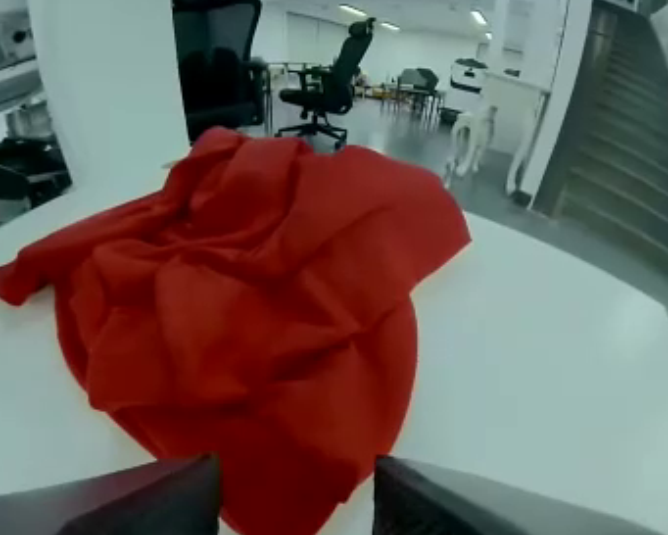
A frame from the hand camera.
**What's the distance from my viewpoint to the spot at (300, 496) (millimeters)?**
It's 91 mm away.

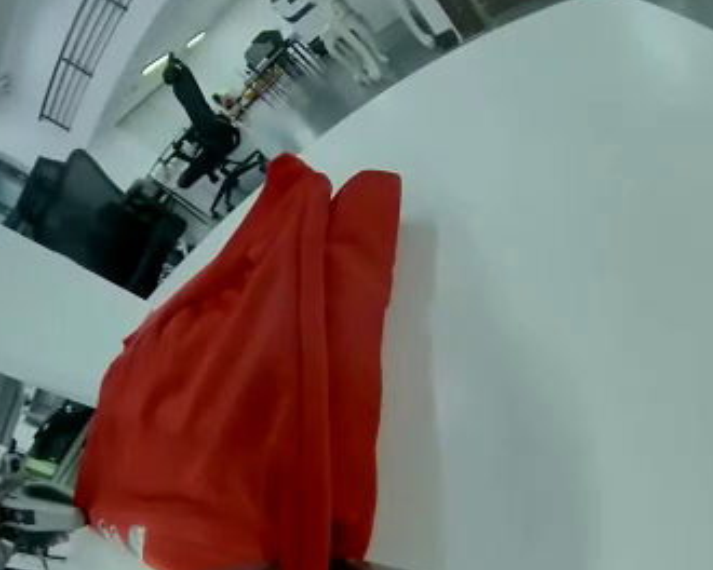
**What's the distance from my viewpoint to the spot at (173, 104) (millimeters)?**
It's 5016 mm away.

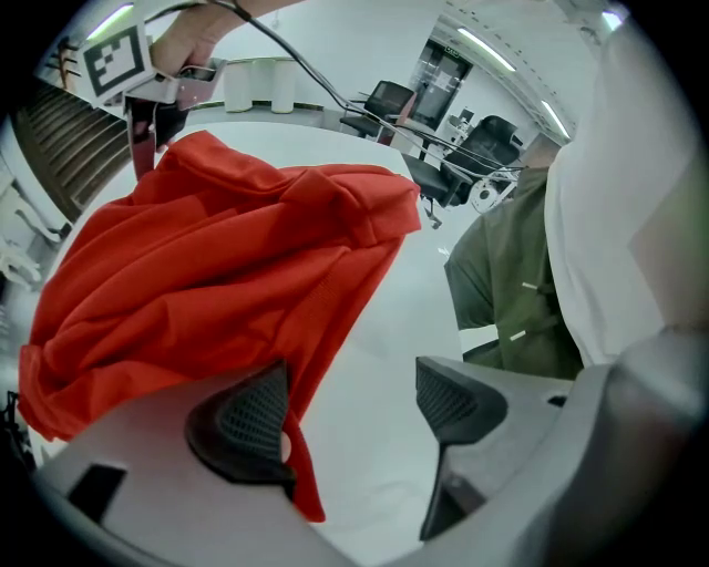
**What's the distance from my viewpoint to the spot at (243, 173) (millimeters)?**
It's 105 mm away.

